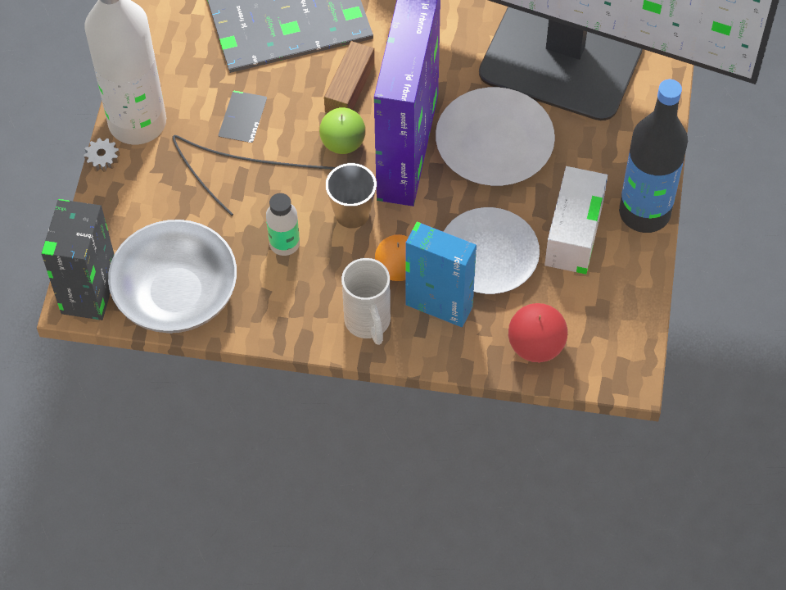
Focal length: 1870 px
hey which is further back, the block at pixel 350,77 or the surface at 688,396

the surface at 688,396

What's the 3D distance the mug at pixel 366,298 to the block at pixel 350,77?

about 0.43 meters

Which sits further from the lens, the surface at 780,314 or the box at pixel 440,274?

the surface at 780,314

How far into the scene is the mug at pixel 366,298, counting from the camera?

about 2.53 meters

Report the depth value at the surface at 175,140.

about 2.79 meters

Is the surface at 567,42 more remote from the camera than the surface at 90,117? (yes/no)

no

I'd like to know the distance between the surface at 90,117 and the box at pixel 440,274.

about 1.55 meters

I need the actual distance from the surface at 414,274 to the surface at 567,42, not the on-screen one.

about 0.50 meters

